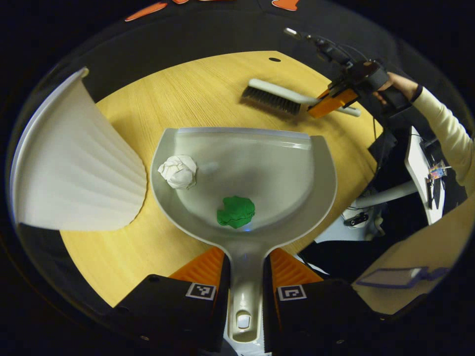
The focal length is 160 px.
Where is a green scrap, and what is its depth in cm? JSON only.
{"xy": [236, 211], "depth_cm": 14.9}
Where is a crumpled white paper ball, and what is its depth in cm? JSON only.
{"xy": [179, 171], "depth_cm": 14.5}
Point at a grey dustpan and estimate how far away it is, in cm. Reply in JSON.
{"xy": [274, 163], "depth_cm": 16.9}
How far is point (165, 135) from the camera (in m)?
0.149
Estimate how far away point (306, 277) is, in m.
0.077
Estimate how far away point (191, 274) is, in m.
0.082
